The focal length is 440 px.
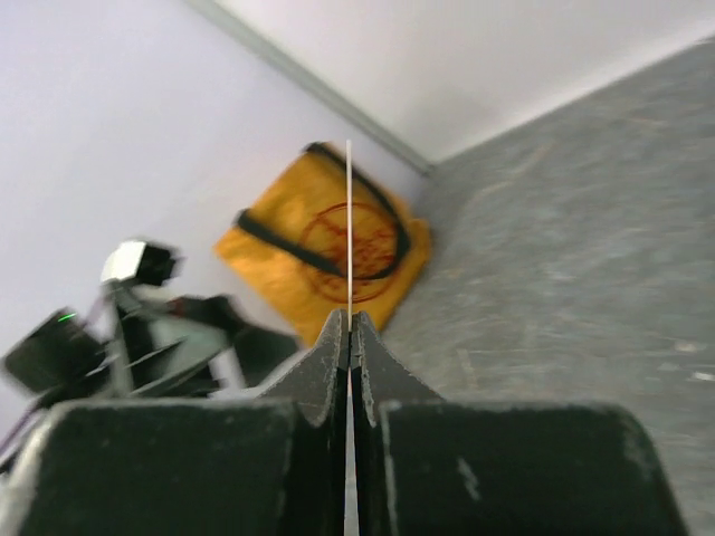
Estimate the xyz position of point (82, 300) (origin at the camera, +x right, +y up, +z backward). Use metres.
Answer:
(-0.459, -0.053, -0.729)

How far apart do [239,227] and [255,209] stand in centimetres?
3.5

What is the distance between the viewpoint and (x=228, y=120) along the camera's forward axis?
0.830 meters

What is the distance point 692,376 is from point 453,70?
55.9 cm

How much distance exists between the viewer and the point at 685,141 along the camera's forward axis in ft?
1.288

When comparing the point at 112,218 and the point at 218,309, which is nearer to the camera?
the point at 218,309

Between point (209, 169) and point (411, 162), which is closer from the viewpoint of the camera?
point (209, 169)

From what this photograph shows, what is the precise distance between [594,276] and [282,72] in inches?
28.18

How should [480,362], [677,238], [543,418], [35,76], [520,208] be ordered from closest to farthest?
[543,418]
[677,238]
[480,362]
[520,208]
[35,76]

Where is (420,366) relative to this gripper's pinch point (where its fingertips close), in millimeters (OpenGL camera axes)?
(86, -108, -415)

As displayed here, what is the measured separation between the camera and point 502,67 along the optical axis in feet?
2.070

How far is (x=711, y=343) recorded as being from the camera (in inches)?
11.32

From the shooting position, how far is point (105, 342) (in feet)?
1.323

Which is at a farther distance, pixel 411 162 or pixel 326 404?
pixel 411 162

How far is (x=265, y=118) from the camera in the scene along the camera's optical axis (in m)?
0.858

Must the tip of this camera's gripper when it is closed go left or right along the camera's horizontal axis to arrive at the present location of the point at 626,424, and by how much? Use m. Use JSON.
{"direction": "right", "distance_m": 0.023}

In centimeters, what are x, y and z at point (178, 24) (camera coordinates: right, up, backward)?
(-32.7, 45.3, -79.9)

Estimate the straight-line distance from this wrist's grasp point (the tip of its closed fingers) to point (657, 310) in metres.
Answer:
0.295

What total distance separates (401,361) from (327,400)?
0.553m

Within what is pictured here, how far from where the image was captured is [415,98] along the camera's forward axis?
79.2 cm

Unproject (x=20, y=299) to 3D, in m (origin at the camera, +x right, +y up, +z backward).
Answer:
(-0.539, -0.049, -0.697)

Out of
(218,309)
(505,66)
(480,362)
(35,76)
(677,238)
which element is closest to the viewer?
(677,238)

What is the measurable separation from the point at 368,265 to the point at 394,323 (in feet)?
0.336

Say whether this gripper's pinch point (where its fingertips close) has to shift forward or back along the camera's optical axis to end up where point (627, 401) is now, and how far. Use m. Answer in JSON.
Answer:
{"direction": "forward", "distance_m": 0.166}

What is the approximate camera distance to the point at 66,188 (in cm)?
72.6

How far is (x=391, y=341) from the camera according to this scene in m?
0.671

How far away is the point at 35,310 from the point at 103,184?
23.4 centimetres
